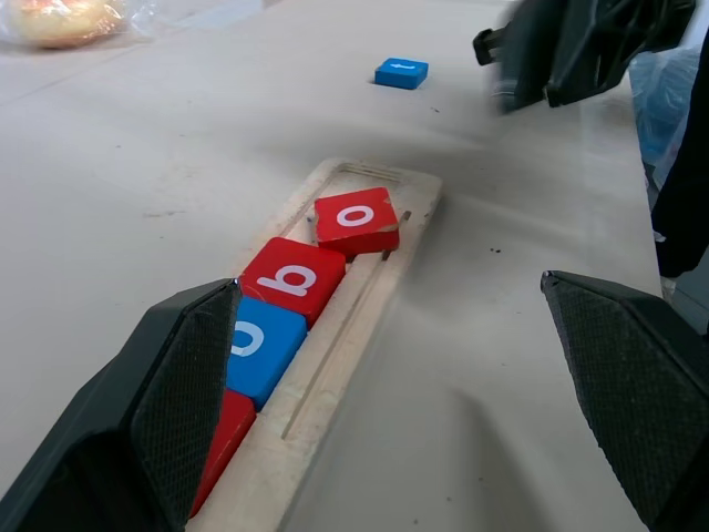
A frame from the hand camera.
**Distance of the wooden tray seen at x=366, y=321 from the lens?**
14.6 centimetres

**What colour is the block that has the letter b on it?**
Red

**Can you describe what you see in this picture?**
Red and blue blocks with white letters sit in and on a long holder on a pale table, with another block lying farther back, black gripper fingers on both sides and part of another black device at the top right.

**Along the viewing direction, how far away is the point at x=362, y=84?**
30.9 centimetres

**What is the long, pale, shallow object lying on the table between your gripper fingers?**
A wooden tray

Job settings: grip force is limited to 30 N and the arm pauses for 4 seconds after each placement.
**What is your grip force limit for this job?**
My grip force limit is 30 N.

